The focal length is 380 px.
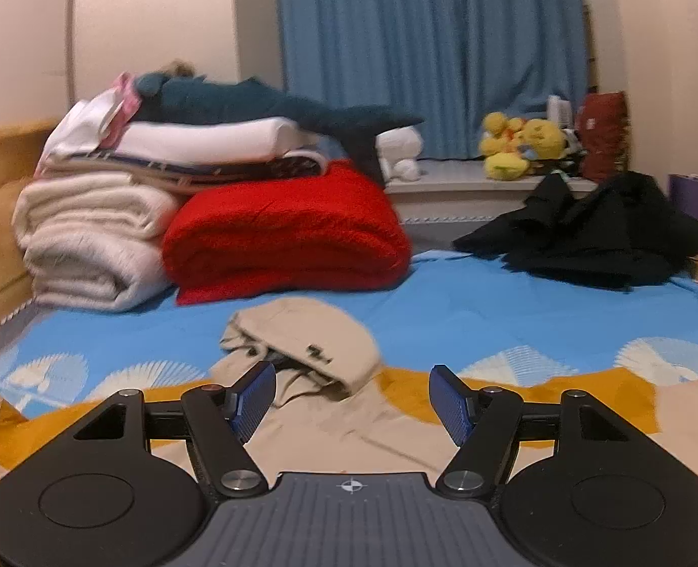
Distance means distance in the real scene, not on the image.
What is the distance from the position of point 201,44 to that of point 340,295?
43.83 inches

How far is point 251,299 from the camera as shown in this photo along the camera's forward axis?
2.935 ft

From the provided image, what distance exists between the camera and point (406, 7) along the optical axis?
1.615 metres

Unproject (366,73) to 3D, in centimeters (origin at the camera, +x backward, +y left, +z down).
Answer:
(-178.0, -9.0, -110.9)

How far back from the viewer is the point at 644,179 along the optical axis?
72.2 cm

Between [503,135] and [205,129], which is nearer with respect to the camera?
[205,129]

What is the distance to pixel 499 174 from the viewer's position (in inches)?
49.46

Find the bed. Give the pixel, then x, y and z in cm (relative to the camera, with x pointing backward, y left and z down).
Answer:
[507, 306], at (-74.1, -33.1, 4.9)

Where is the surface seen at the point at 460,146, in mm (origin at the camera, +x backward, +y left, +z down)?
(-1869, -595, -734)

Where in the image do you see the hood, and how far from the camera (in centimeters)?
[305, 342], 59.0 centimeters

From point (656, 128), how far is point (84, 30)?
2.473 meters

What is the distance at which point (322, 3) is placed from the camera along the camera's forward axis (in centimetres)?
162.9

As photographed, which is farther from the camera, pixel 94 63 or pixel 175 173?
pixel 94 63

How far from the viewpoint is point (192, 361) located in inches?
26.55

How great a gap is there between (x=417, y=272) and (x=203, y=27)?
120.3 cm

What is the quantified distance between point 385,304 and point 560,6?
206.0 cm

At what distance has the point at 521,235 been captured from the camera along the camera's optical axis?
982 millimetres

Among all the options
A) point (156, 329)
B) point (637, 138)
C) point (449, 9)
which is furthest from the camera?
point (449, 9)

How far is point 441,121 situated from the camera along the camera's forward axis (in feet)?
6.027
